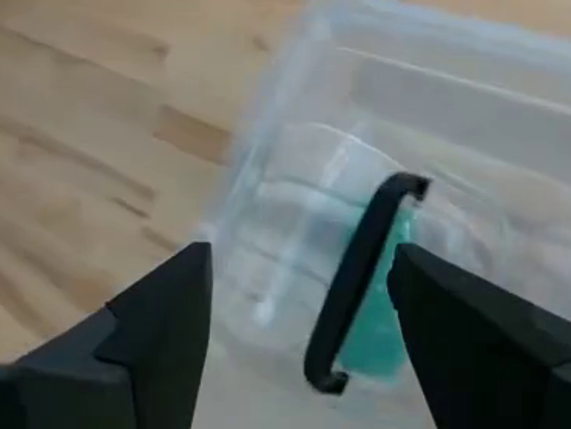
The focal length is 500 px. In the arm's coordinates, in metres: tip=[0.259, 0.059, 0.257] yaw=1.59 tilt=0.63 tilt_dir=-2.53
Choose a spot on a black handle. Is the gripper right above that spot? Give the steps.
Black handle: at (357, 283)
Where the gripper would land: (375, 258)
Offset right in the picture ~ -0.007 m
Offset up in the picture ~ -0.009 m
Picture right, in the arm's axes = (cos(yaw), sin(yaw)) = (cos(1.59), sin(1.59)) = (-0.019, 1.000)
Picture up, in the arm's axes = (-sin(yaw), cos(yaw)) = (-1.000, -0.019)
Move = offset right * picture right + offset up * picture up = -0.007 * (-0.019, 1.000) + (-0.009) * (-1.000, -0.019) = (0.009, -0.007) m
Goal = tip + move = (0.259, 0.059) + (0.009, -0.007) = (0.268, 0.052) m
Distance to move = sqrt(0.009**2 + (-0.007)**2) = 0.011 m
Lined up (within 0.02 m)? 0.011 < 0.02, so yes
